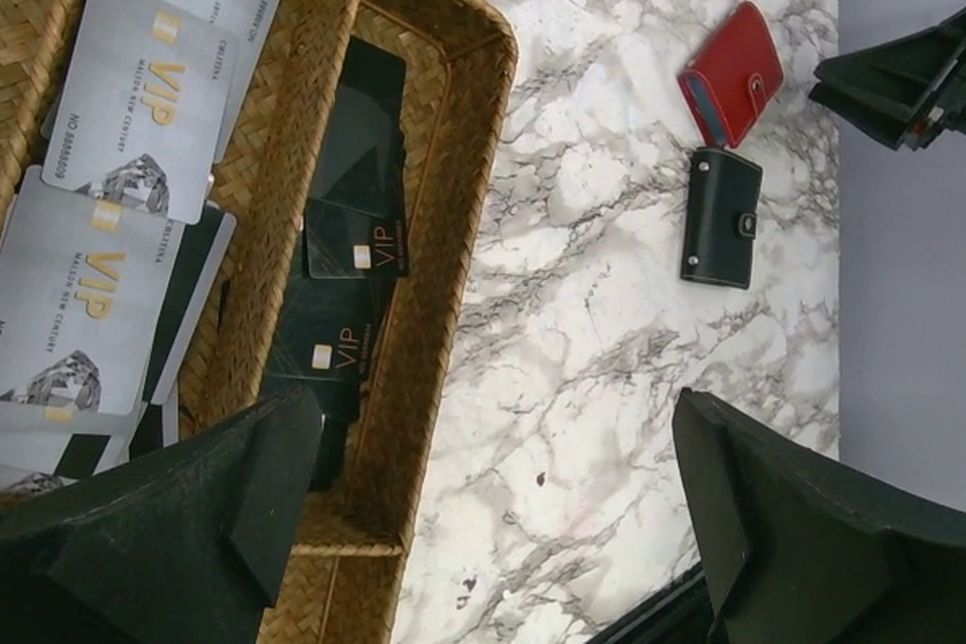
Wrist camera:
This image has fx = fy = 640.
What is the forward (approach-axis) distance from the jaw tips to the red card holder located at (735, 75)? No need to be exact.
About 39 cm

What's the horizontal offset of the red card holder from the tool tip in this view? No need to be exact.
17 cm to the right

